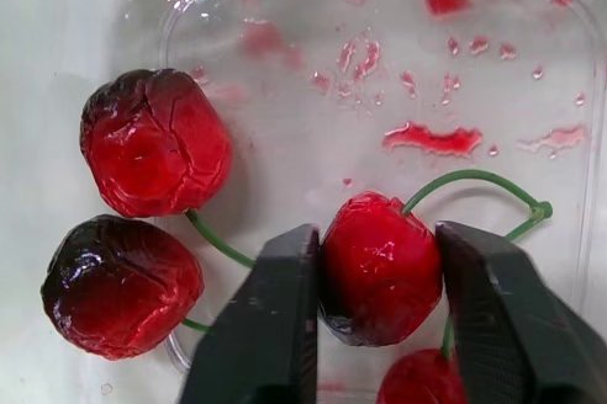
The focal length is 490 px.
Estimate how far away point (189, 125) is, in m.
0.102
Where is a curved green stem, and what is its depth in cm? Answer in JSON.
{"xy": [491, 180], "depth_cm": 11.6}
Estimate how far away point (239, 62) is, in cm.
11.7
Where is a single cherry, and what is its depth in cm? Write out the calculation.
Pixel: (380, 280)
Edges: (377, 194), (386, 345)
Apparent size = √((386 − 377)² + (345 − 194)²) = 151 px
Physical size ≈ 3.0 cm
Distance from the camera = focal length × physical size / apparent size = 490 × 3.0 / 151 = 9.7 cm
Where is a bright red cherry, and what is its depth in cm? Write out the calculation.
Pixel: (154, 141)
Edges: (123, 74), (185, 210)
Apparent size = √((185 − 123)² + (210 − 74)²) = 149 px
Physical size ≈ 3.1 cm
Distance from the camera = focal length × physical size / apparent size = 490 × 3.1 / 149 = 10.2 cm
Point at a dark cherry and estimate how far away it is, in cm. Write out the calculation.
Pixel: (120, 287)
Edges: (74, 345), (161, 229)
Apparent size = √((161 − 74)² + (345 − 229)²) = 145 px
Physical size ≈ 3.1 cm
Distance from the camera = focal length × physical size / apparent size = 490 × 3.1 / 145 = 10.5 cm
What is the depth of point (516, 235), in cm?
11.5
